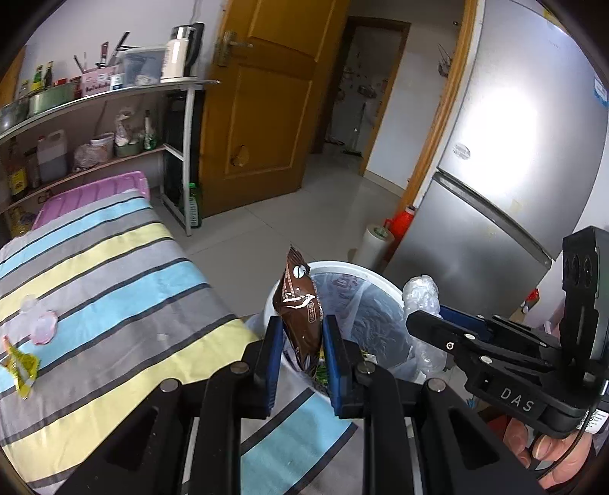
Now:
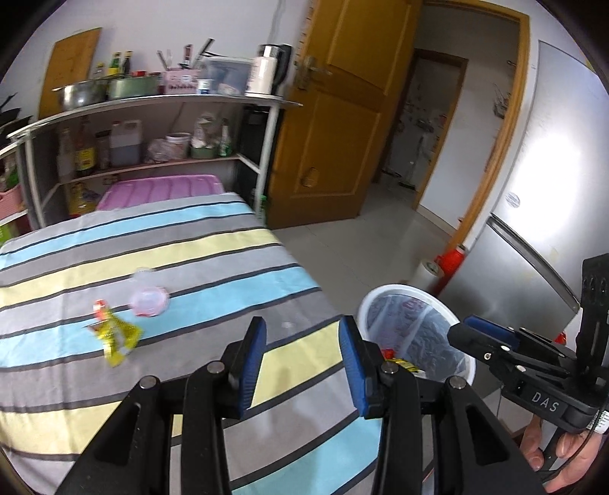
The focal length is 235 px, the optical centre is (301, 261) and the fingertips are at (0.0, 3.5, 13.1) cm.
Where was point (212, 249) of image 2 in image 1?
[100, 257]
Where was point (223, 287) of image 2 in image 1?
[102, 300]
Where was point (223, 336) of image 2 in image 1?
[100, 357]
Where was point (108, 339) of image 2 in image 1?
[14, 374]
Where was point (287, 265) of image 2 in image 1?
[171, 262]
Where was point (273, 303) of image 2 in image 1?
[149, 311]
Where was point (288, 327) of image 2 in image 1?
[163, 339]
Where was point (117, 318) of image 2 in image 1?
[17, 352]
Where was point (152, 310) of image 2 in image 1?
[45, 337]
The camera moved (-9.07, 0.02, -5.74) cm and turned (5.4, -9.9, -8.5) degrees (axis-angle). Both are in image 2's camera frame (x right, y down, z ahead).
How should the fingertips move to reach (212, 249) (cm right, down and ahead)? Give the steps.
In image 1: (100, 257)
Lens distortion: too large to triangulate
Estimated depth ≈ 32.1 cm
Right of the camera ≈ -12.7 cm
Down from the camera ≈ -1.8 cm
From the fingertips = (right, down, depth) - fingertips = (-12.7, -1.8, 32.1) - (0.0, 3.5, 13.1) = (-12.7, -5.3, 19.0) cm
Between the fingers? no
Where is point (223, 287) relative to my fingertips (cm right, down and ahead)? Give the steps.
In image 1: (102, 300)
Lens distortion: too large to triangulate
Estimated depth ≈ 27.2 cm
Right of the camera ≈ -9.4 cm
Down from the camera ≈ 3.1 cm
From the fingertips = (right, down, depth) - fingertips = (-9.4, 3.1, 27.2) - (0.0, 3.5, 13.1) = (-9.4, -0.4, 14.1) cm
Between the fingers? no
